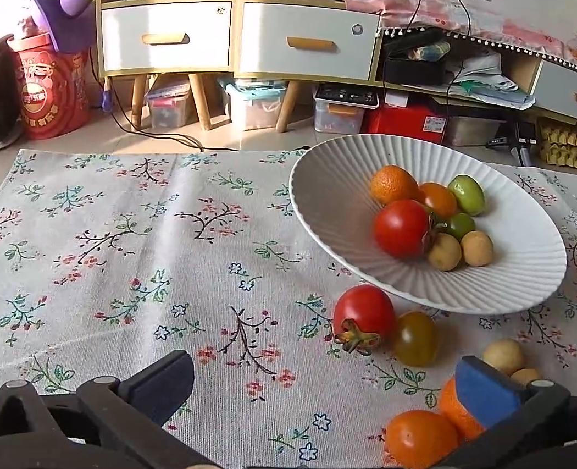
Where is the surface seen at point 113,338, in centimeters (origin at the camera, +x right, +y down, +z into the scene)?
(-10.1, 5.7, 21.4)

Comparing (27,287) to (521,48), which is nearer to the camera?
(27,287)

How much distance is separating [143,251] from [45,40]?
106.2 centimetres

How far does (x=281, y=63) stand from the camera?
1026mm

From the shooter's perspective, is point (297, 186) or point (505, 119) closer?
point (297, 186)

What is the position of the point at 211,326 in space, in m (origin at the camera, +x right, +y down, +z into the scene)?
(-0.044, 0.052, 0.226)

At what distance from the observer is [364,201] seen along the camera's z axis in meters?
0.31

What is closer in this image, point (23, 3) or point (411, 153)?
point (411, 153)

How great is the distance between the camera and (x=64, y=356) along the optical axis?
20.0cm

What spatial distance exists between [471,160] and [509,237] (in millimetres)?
90

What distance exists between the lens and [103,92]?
119.5cm

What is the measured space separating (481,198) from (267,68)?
870 millimetres

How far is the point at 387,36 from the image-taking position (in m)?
0.98

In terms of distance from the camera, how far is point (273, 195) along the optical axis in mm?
330

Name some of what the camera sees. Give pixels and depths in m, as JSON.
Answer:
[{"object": "flowered tablecloth", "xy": [90, 271], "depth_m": 0.249}, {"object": "dark olive tomato", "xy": [415, 338], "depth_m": 0.206}, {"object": "white ribbed plate", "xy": [337, 216], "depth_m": 0.276}, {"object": "red tomato", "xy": [400, 229], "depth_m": 0.251}]

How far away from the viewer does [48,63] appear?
97.1 centimetres

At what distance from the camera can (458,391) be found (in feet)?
0.40

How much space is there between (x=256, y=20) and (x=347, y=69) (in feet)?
0.92
